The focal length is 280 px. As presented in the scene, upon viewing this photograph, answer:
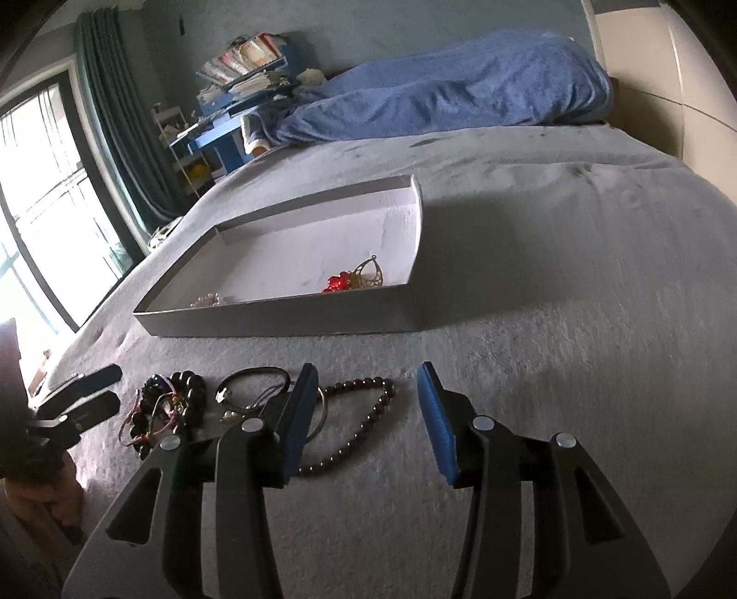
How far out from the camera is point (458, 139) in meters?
0.55

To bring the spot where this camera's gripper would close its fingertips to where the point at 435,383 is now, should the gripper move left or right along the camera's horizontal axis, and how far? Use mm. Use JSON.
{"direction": "right", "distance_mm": 25}

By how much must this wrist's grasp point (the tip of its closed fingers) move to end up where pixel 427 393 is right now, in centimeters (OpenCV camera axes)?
(2.2, -0.3, -3.0)

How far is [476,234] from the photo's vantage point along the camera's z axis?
0.23m

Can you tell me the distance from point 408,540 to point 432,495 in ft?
0.07

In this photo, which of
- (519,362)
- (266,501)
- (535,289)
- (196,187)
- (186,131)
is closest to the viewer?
(266,501)

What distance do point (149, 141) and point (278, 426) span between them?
239.3cm

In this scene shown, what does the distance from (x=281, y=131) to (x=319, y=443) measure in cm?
112.9

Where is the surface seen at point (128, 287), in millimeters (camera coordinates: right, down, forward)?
(-454, -29, 403)

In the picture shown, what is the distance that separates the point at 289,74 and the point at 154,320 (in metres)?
1.65

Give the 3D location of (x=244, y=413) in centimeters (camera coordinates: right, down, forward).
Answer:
(-7.3, 6.8, 15.2)

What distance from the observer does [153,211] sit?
1.55 meters

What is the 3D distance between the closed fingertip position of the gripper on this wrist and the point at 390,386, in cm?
2.2

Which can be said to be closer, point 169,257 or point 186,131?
point 169,257

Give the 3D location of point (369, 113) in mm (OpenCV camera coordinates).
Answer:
(16, -660, 833)

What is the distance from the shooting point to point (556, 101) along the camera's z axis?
1.718ft

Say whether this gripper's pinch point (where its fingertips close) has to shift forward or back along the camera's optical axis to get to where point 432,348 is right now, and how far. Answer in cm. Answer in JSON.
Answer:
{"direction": "forward", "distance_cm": 3.0}

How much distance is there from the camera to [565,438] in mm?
61

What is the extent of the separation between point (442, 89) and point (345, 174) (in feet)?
1.95

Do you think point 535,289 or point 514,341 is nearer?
point 514,341

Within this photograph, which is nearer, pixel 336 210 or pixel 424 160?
pixel 336 210

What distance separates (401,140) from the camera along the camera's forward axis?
642 mm

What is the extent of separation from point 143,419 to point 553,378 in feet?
0.93

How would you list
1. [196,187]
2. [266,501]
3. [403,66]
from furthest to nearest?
[196,187] → [403,66] → [266,501]

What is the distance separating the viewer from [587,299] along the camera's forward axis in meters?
0.14

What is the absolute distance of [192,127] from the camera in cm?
119.8

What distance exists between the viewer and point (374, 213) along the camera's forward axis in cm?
30.7
